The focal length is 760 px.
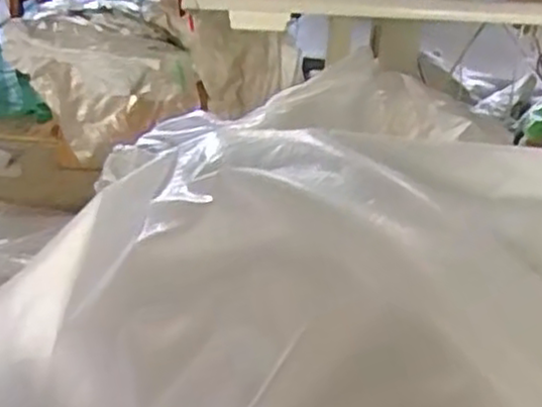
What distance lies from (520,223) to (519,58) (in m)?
2.36

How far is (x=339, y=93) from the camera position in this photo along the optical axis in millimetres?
1168

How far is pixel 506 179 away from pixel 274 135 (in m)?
0.18

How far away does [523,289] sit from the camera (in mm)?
433

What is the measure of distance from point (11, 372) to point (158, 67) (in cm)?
116.6

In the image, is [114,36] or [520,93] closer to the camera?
[114,36]

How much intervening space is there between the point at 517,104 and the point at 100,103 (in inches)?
50.68

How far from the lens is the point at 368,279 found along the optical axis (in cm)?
46.7

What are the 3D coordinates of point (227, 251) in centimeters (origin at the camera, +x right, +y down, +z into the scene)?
(-3.0, 3.3, 53.1)

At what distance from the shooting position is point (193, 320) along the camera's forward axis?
20.66 inches

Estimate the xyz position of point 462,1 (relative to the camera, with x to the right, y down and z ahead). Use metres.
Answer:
(0.328, -0.344, 1.270)

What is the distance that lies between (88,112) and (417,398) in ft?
5.23

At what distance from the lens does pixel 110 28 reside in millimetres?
1784

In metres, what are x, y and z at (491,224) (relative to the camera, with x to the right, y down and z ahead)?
(0.143, 0.013, 0.499)

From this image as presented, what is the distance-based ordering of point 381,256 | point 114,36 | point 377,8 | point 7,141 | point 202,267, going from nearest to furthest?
point 381,256 → point 202,267 → point 377,8 → point 114,36 → point 7,141

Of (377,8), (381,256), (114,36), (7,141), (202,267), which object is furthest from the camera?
(7,141)

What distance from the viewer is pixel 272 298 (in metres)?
0.50

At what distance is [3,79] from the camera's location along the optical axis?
8.469 ft

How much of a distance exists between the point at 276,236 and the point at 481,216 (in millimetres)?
138

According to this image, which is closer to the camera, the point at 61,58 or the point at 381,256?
the point at 381,256

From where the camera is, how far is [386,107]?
1.08 m

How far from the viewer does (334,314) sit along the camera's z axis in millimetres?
467

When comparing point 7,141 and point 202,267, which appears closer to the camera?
point 202,267
